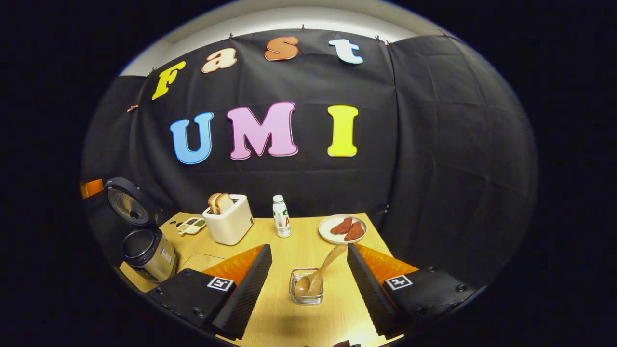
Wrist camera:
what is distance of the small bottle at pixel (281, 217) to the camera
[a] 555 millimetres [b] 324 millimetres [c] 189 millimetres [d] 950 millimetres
a
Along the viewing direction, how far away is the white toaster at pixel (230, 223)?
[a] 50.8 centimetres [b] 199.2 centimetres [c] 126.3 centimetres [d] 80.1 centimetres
a
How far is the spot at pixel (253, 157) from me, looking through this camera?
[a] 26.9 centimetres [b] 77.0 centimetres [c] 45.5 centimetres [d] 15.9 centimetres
b
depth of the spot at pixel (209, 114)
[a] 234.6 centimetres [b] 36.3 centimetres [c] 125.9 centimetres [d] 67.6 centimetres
d
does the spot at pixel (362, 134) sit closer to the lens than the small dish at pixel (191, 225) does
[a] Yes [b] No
b
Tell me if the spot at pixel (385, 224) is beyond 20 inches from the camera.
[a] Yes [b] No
a
